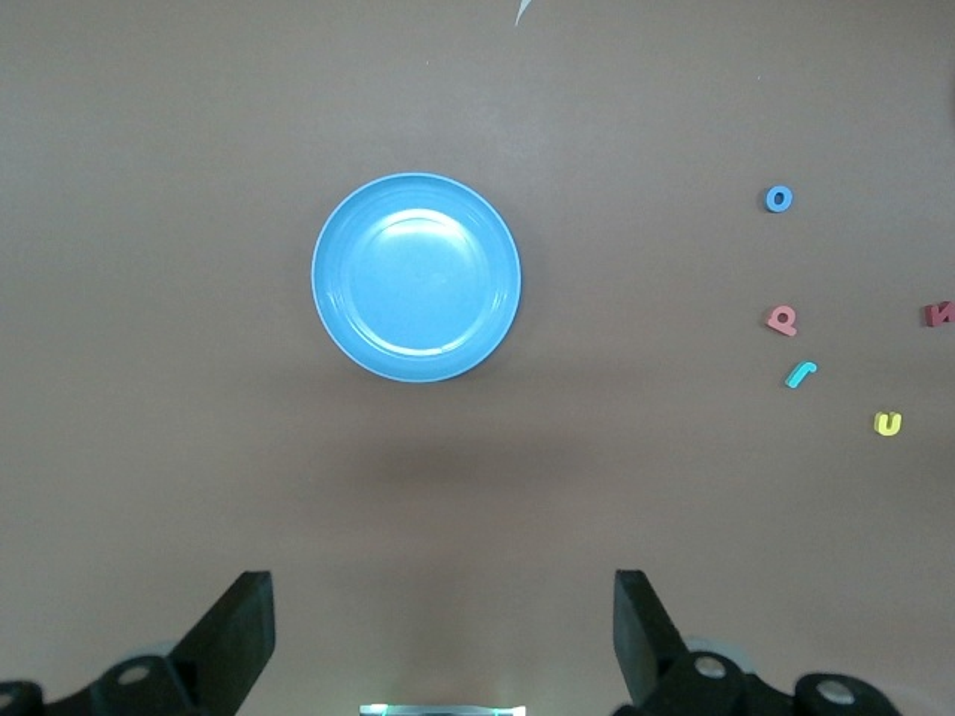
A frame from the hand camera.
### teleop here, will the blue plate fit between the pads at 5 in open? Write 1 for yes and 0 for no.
0

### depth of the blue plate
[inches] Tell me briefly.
I'd say 22.0 in.

